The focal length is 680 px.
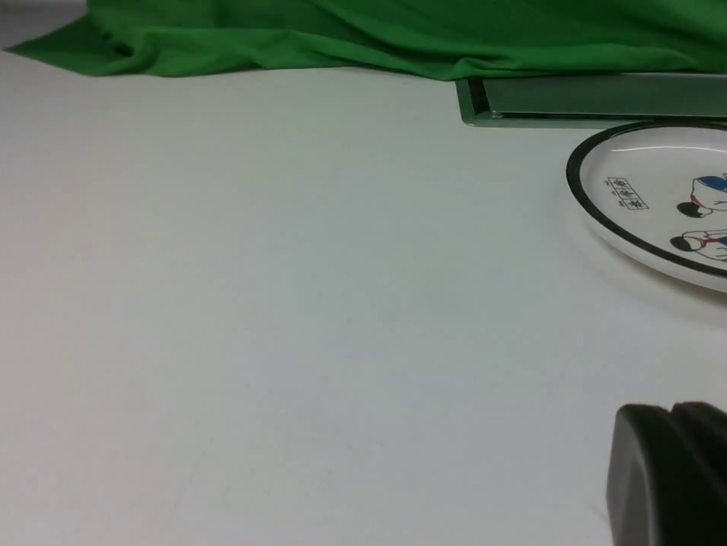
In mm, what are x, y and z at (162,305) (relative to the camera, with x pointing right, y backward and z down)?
(-99, -346, 16)

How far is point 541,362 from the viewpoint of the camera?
31.1cm

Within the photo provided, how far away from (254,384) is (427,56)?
39.2 centimetres

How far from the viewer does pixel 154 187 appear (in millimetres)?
439

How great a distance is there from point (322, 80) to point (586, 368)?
37.2 cm

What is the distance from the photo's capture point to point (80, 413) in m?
0.29

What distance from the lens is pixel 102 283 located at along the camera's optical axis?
1.188ft

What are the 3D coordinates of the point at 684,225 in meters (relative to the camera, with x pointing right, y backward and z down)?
(0.188, -0.391, -0.028)

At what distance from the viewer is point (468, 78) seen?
582 mm

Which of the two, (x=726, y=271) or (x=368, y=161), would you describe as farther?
(x=368, y=161)

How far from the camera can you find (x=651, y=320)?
0.33m

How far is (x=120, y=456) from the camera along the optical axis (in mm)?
273

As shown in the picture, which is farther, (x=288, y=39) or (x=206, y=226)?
(x=288, y=39)

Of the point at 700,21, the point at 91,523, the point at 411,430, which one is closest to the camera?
the point at 91,523

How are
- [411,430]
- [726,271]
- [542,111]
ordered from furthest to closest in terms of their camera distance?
1. [542,111]
2. [726,271]
3. [411,430]

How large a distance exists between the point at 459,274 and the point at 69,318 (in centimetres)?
19.5

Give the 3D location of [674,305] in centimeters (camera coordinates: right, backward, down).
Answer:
(15.9, -34.2, 1.7)

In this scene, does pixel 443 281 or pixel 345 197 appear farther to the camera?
pixel 345 197

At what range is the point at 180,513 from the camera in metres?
0.25

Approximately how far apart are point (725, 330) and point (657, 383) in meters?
0.06

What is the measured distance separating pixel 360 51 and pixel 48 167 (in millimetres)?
272

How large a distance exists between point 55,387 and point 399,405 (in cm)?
14.8

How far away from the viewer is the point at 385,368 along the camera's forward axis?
309 millimetres
